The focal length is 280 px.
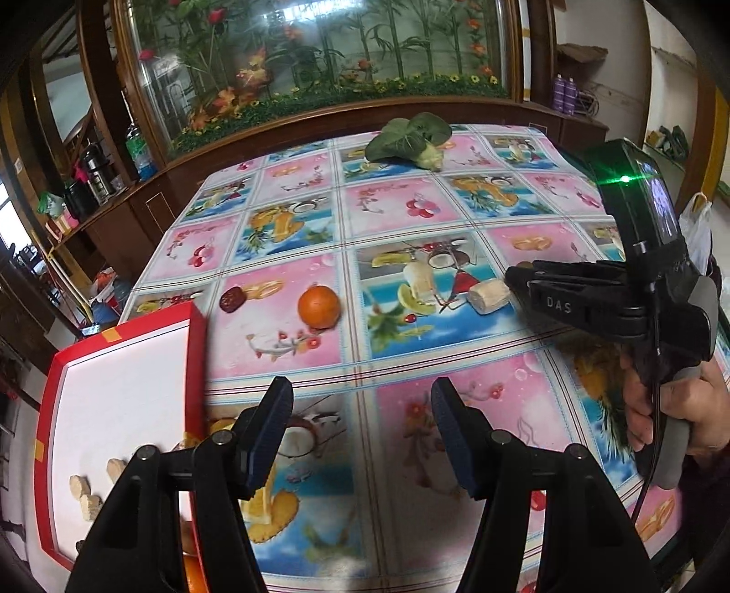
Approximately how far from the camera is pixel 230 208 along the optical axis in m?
0.407

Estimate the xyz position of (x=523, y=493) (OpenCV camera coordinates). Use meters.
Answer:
(0.040, 0.047, 0.051)

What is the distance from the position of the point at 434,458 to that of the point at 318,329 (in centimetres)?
13.3

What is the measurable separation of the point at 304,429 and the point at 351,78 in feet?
4.467

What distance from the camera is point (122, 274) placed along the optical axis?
123.1 centimetres

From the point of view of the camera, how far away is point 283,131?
102.0 centimetres

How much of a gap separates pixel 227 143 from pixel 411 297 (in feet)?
4.061

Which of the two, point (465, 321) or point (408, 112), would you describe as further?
point (408, 112)

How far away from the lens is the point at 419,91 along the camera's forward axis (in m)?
0.999

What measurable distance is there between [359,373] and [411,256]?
13.0 cm

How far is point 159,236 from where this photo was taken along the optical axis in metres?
1.164

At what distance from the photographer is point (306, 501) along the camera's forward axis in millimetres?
142

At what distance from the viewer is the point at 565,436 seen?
0.138 meters

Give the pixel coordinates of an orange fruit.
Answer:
(192, 575)

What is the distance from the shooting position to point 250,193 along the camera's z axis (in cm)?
43.2

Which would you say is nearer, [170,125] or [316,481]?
[316,481]

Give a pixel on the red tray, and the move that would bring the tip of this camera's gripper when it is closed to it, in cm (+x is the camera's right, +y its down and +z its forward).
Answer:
(196, 356), offset (-13.5, 0.4, 7.0)

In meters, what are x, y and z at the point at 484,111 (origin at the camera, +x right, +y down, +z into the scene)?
(0.587, -0.951, 1.015)

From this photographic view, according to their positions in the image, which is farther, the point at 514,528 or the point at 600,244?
the point at 600,244
